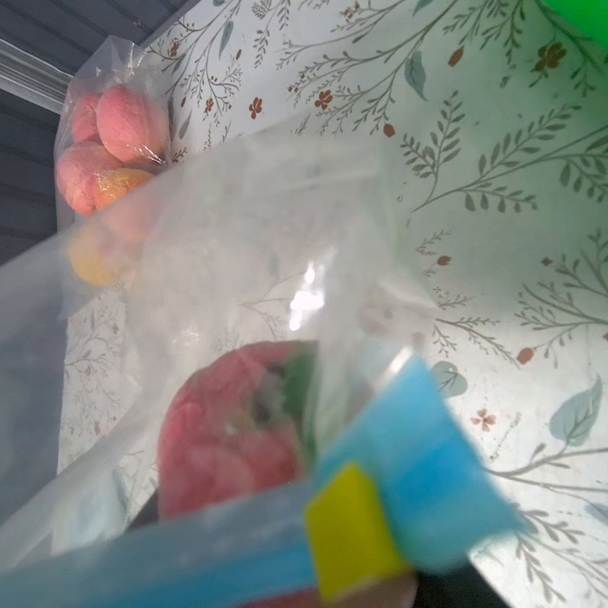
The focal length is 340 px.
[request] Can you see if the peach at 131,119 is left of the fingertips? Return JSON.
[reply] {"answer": true}
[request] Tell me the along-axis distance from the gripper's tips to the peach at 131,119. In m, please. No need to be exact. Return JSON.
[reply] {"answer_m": 0.31}
